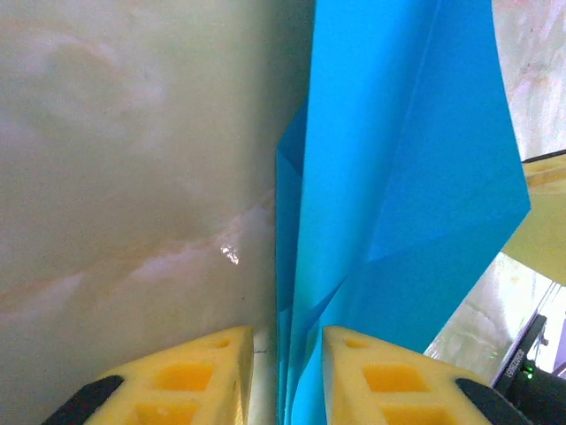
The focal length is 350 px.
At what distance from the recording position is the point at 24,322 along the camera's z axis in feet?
0.192

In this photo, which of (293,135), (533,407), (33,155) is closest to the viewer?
(33,155)

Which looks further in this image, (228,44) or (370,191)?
(370,191)

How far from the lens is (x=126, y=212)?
6.6 cm

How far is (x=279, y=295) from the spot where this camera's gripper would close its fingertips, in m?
0.007

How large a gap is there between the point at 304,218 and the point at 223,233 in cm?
2.2

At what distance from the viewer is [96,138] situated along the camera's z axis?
0.060 metres

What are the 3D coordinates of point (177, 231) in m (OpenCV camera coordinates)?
(-0.023, 0.004, 0.074)

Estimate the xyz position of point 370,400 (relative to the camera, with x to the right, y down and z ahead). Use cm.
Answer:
(1.5, 3.2, 5.8)

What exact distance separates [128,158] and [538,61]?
0.253 metres

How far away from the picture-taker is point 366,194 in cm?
10.6

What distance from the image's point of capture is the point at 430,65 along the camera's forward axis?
0.109 meters

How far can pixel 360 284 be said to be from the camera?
0.114 meters

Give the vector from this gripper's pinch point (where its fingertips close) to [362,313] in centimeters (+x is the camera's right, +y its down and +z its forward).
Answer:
(2.5, 0.3, 1.8)

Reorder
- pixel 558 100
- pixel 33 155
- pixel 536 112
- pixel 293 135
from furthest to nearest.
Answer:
pixel 558 100
pixel 536 112
pixel 293 135
pixel 33 155

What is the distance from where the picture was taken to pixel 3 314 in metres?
0.056

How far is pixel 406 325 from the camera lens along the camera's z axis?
107 millimetres

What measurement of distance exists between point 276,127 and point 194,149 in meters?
0.023

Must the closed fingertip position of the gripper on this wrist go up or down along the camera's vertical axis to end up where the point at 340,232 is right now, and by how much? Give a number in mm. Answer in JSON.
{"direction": "up", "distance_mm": 24}

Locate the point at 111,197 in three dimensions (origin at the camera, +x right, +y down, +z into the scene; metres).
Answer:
(-0.032, -0.003, 0.064)

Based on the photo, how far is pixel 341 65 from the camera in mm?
88

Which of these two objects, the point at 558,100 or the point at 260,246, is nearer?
the point at 260,246

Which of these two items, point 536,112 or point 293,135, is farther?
point 536,112

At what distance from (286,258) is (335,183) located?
0.025 meters

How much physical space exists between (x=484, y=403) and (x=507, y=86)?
187 mm

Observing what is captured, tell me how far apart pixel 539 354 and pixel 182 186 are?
1.694 ft

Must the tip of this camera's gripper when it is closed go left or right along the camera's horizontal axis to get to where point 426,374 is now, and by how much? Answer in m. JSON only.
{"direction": "right", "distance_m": 0.026}
